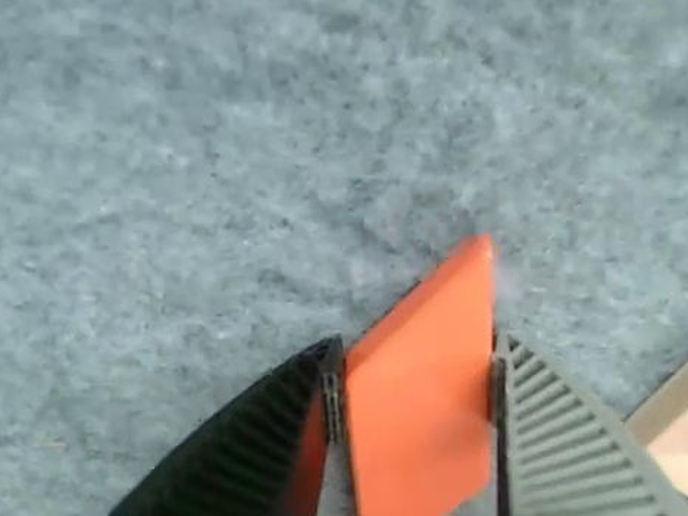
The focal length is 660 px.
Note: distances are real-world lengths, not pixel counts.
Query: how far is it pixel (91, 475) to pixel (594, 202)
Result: Looks like 107 millimeters.
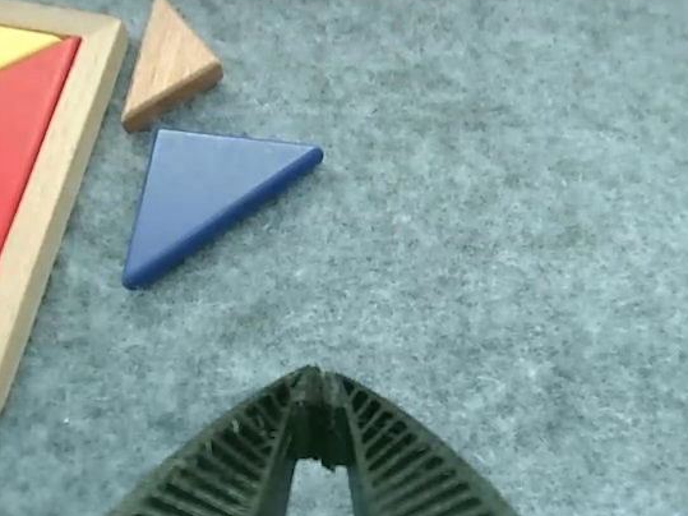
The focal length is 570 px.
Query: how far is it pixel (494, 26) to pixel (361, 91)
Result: Looks like 52 millimeters.
